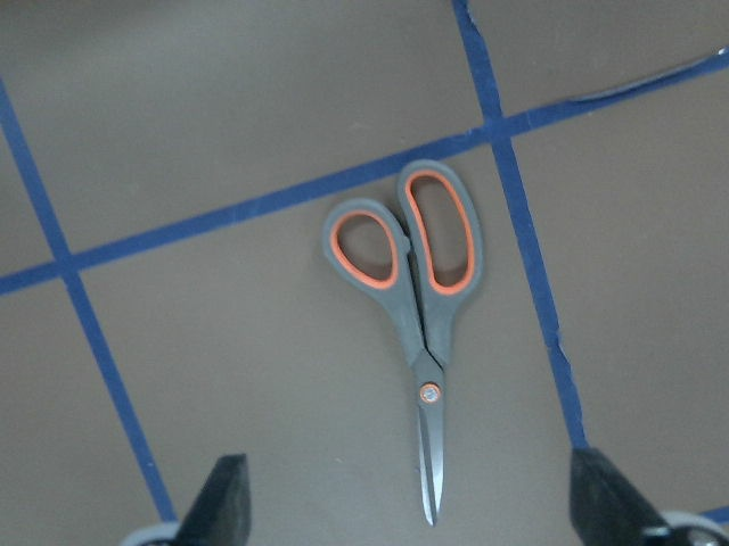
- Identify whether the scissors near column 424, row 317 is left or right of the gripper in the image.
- The answer is right.
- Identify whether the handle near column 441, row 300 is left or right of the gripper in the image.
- The answer is right.
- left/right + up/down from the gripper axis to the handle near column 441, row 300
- It's 2.5 centimeters to the right and 3.3 centimeters up.
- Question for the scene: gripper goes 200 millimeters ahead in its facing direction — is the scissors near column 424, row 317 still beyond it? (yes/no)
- No.
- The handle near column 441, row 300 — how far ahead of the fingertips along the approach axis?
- Approximately 11.1 centimeters.
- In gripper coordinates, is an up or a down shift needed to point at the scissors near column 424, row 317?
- Shift up.
